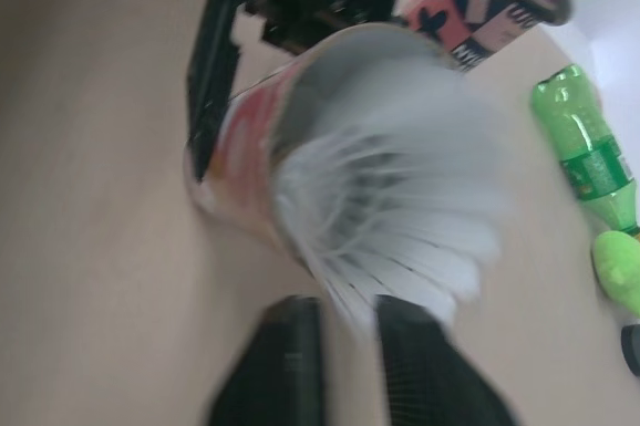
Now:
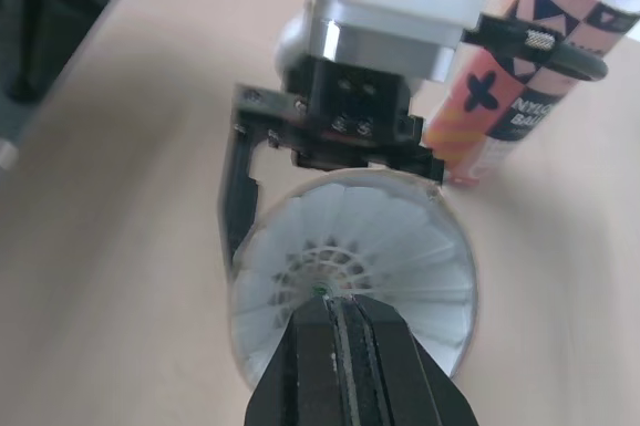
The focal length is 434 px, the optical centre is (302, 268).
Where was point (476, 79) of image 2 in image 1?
[427, 15]
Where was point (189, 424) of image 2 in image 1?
[129, 317]
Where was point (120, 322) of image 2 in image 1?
[46, 201]
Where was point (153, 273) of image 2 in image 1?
[84, 152]
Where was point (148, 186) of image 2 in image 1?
[75, 46]
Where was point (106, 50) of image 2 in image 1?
out of view
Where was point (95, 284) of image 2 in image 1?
[13, 153]
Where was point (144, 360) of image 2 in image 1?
[77, 246]
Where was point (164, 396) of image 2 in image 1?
[101, 287]
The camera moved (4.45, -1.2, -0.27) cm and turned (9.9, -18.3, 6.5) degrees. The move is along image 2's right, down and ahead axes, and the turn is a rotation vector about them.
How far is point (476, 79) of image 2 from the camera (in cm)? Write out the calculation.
Same point in image 1: (427, 15)
Lens distortion: small
With the camera's turn undone = (427, 15) rotated by (-9.9, 18.3, -6.5) degrees = (549, 59)
Parallax in x = 549 − 476 = 73 px
Pixels from centre = 549 − 302 = 247 px
Depth = (focal length × move right − pixels from centre × move ahead) / parallax = (434 × 4.45 − 247 × (-0.27)) / 73 = (1931.3 − (-66.69)) / 73 = 1997.99 / 73 = 27.4 cm
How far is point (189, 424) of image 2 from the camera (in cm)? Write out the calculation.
Same point in image 1: (129, 317)
Lens distortion: small
With the camera's turn undone = (129, 317) rotated by (-9.9, 18.3, -6.5) degrees = (283, 401)
Parallax in x = 283 − 189 = 94 px
Pixels from centre = 283 − 302 = -19 px
Depth = (focal length × move right − pixels from centre × move ahead) / parallax = (434 × 4.45 − (-19) × (-0.27)) / 94 = (1931.3 − 5.13) / 94 = 1926.17 / 94 = 20.5 cm
